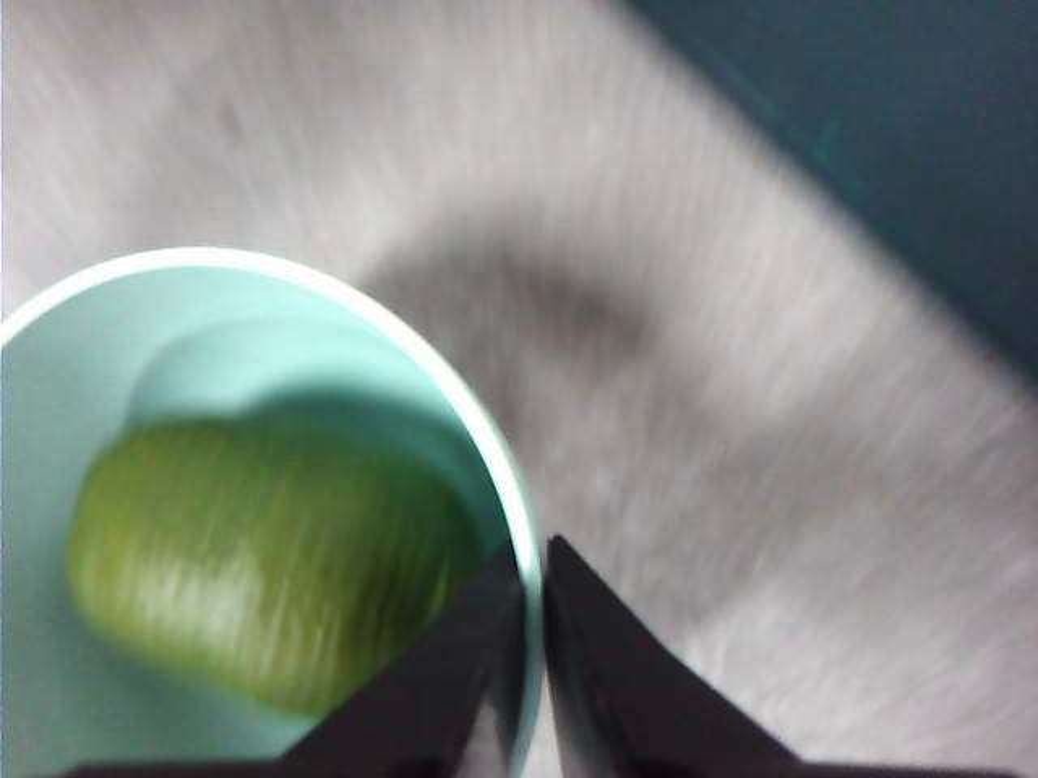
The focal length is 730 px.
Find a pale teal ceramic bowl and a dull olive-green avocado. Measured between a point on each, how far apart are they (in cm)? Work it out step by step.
Pale teal ceramic bowl: at (150, 336), depth ≈ 13.3 cm
Dull olive-green avocado: at (265, 559), depth ≈ 11.7 cm
Difference in the image plane ≈ 4.5 cm
Depth difference = 13.3 − 11.7 = 1.6 cm
Distance = √(difference in the image plane² + depth difference²) = √(4.5² + 1.6²) = 4.8 cm
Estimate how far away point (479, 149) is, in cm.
18.0
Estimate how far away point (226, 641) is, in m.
0.12
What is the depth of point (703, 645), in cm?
17.5
